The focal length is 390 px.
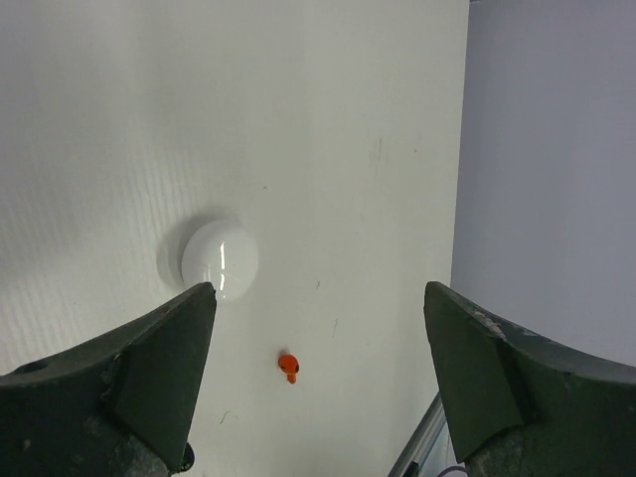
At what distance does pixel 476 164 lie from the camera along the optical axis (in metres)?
0.669

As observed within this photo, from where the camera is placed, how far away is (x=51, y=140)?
148 mm

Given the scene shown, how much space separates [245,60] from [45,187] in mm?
127

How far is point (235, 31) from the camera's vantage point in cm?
21.2

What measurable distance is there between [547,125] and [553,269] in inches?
9.26

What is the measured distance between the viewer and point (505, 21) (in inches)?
23.11

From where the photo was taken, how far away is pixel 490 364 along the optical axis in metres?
0.091

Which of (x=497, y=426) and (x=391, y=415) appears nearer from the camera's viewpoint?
(x=497, y=426)

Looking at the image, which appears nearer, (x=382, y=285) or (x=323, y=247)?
(x=323, y=247)

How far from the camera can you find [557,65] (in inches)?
22.20

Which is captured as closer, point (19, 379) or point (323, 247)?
point (19, 379)

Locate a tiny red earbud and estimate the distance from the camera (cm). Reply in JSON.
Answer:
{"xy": [289, 368], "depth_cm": 29.7}

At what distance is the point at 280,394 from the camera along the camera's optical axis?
303 millimetres

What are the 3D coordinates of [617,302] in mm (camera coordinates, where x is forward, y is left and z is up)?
(600, -460, -102)

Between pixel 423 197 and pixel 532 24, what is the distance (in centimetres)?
32.8

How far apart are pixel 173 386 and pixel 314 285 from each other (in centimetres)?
21.5

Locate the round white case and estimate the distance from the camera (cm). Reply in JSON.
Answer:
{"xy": [221, 260], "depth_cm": 21.0}

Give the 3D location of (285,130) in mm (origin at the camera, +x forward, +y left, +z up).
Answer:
(260, 26, 72)

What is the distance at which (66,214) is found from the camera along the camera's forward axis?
0.157 metres
